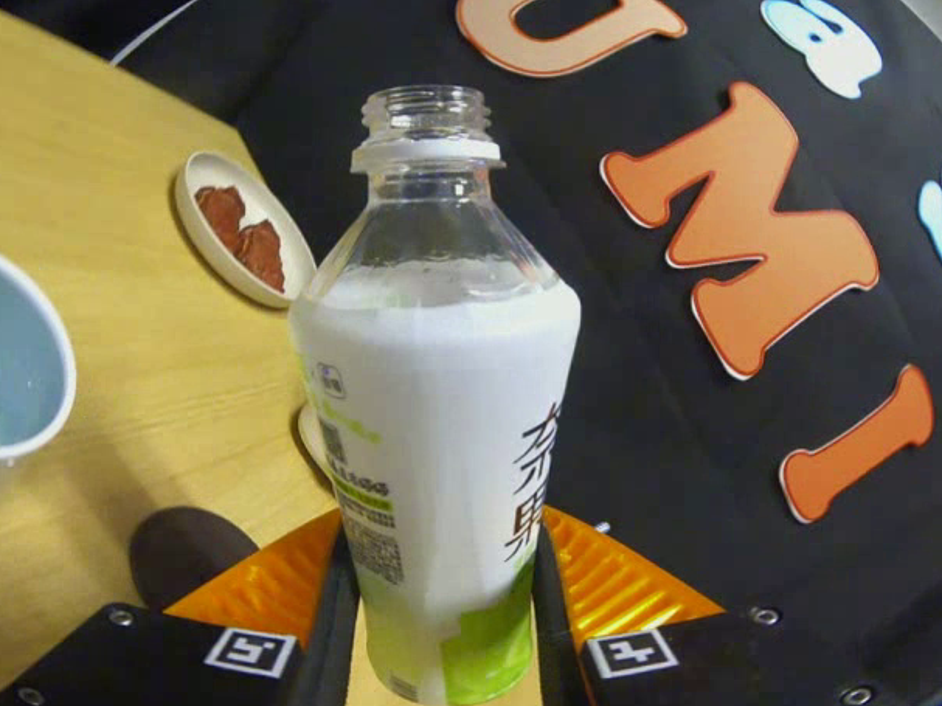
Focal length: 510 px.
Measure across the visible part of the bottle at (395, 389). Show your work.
Actual size ≈ 4.7 cm
Edge pixels: (306, 376), (558, 413)
Size in pixels = √((558 − 306)² + (413 − 376)²) = 255 px
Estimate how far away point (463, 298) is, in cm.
8.1
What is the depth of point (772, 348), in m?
0.511
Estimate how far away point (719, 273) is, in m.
0.526
